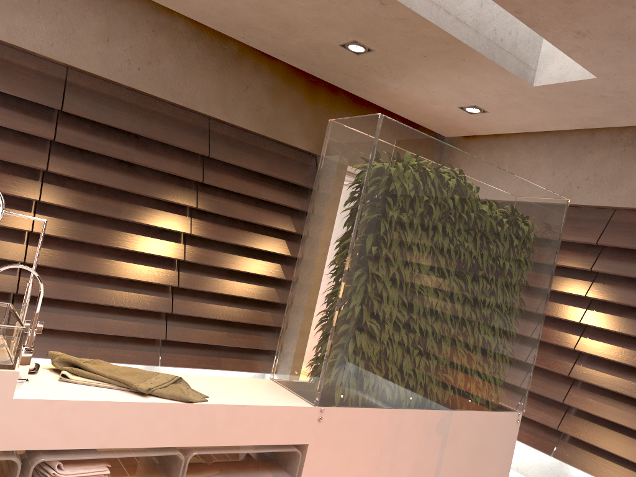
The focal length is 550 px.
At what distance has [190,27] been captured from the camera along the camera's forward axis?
12.5 ft

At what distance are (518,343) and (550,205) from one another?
753 millimetres

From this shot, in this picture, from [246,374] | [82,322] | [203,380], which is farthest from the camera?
[246,374]

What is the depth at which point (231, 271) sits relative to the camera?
4.19 m

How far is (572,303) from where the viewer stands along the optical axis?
3.99m

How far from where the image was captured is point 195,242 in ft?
13.1

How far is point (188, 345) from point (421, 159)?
2448mm

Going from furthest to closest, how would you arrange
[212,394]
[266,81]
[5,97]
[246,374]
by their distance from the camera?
[246,374] > [266,81] > [5,97] > [212,394]

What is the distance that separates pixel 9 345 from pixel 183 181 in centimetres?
245

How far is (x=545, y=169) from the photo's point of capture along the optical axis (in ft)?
14.4

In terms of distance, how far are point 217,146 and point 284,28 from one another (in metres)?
1.01

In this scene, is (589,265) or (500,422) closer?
(500,422)

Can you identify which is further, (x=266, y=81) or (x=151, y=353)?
(x=266, y=81)

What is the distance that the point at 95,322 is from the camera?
360 cm

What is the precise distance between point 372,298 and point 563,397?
2322 millimetres

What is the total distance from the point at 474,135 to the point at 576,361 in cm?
200

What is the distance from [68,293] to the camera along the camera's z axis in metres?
3.47

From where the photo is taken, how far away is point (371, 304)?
2.30 m

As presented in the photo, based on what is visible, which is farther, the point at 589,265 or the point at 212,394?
the point at 589,265

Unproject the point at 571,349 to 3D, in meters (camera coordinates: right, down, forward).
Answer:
(1.78, 0.78, 3.87)

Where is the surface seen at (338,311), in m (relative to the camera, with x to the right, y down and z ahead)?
(0.08, 0.29, 2.20)

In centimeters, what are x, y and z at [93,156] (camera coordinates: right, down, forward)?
(-144, -53, 354)

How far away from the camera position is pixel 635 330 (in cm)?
357
